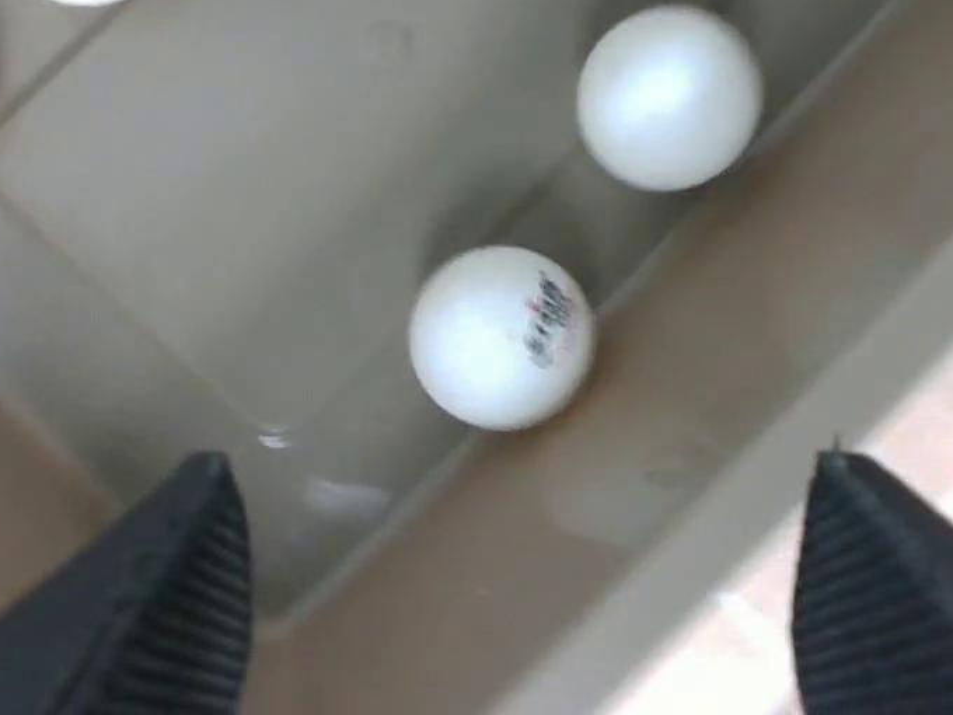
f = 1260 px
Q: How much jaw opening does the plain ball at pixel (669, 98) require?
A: It measures about 0.040 metres.
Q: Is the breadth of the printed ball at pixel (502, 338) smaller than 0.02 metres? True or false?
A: false
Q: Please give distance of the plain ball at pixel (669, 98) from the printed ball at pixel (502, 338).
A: Just about 0.061 metres.
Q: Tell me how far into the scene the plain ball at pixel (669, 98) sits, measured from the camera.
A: Roughly 0.265 metres from the viewpoint.
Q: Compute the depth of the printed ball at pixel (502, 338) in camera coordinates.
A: About 0.263 metres.
